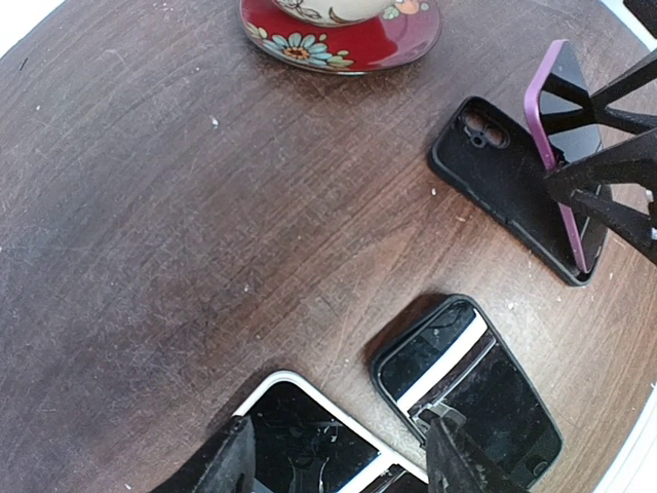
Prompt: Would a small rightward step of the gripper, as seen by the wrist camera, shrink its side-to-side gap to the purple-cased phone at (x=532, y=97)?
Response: yes

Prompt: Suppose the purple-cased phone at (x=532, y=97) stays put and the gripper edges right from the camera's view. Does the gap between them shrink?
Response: yes

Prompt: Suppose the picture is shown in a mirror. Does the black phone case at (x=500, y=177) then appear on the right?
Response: no

